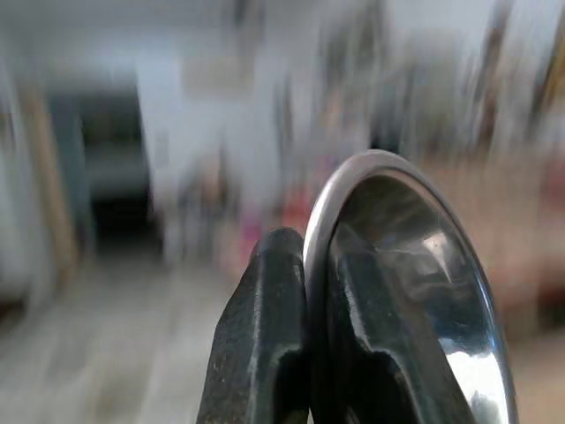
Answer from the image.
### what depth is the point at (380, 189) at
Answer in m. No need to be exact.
about 0.13 meters

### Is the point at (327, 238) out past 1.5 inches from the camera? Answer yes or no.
yes

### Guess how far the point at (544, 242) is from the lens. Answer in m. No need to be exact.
about 0.81 meters

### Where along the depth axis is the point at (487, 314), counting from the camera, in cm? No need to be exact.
about 16 centimeters

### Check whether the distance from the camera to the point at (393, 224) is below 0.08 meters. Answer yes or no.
no

